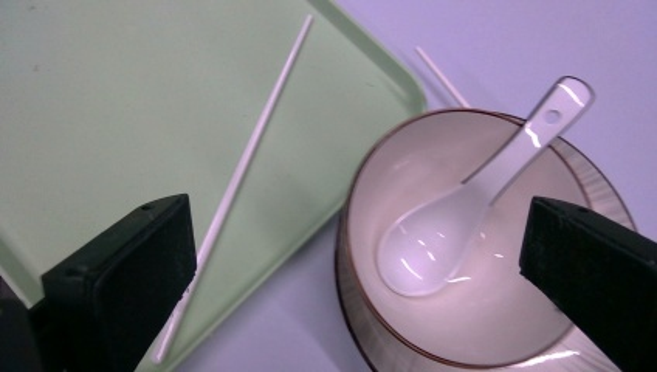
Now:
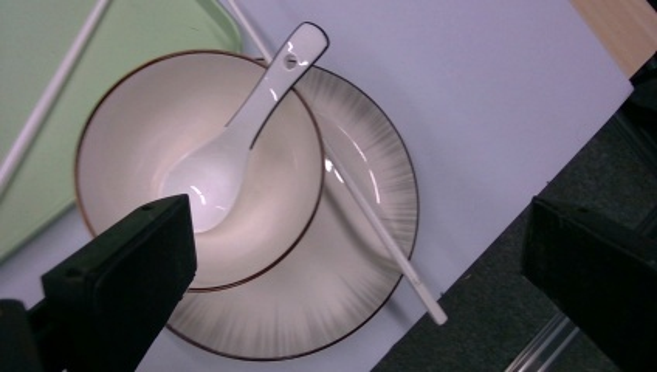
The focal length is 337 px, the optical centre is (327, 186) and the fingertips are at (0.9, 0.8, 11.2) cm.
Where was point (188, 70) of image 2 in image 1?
[433, 129]
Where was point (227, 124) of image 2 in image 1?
[464, 181]
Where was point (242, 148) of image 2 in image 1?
[481, 204]
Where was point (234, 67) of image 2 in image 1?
[478, 123]
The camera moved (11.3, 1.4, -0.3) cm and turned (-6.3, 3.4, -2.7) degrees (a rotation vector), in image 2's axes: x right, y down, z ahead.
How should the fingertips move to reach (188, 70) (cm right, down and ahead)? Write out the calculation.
In image 1: (433, 129)
Lens distortion: small
Without the rotation = (433, 129) rotated by (6.3, -3.4, 2.7) degrees = (417, 96)
Parallax in x = 417 - 188 = 229 px
Pixels from centre = 417 - 327 = 90 px
Depth = (focal length · move right - pixels from centre · move ahead) / parallax = (337 · 11.3 - 90 · (-0.3)) / 229 = (3808.1 - (-27)) / 229 = 3835.1 / 229 = 16.7 cm
Right of the camera = (x - centre x) · depth / focal length = (188 - 327) · 16.7 / 337 = -6.9 cm
Down from the camera = (y - centre y) · depth / focal length = (70 - 186) · 16.7 / 337 = -5.7 cm
Offset = (right, down, depth) - fingertips = (-6.9, -5.7, 16.7) - (0.9, 0.8, 11.2) = (-7.8, -6.5, 5.5) cm
Between the fingers? no
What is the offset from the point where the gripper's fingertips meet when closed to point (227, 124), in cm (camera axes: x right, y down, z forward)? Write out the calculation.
In image 1: (464, 181)
Lens distortion: small
Without the rotation = (464, 181) rotated by (6.3, -3.4, 2.7) degrees = (443, 150)
Parallax in x = 443 - 227 = 216 px
Pixels from centre = 443 - 327 = 116 px
Depth = (focal length · move right - pixels from centre · move ahead) / parallax = (337 · 11.3 - 116 · (-0.3)) / 216 = (3808.1 - (-34.8)) / 216 = 3842.9 / 216 = 17.8 cm
Right of the camera = (x - centre x) · depth / focal length = (227 - 327) · 17.8 / 337 = -5.3 cm
Down from the camera = (y - centre y) · depth / focal length = (124 - 186) · 17.8 / 337 = -3.3 cm
Offset = (right, down, depth) - fingertips = (-5.3, -3.3, 17.8) - (0.9, 0.8, 11.2) = (-6.2, -4.1, 6.6) cm
Between the fingers? no
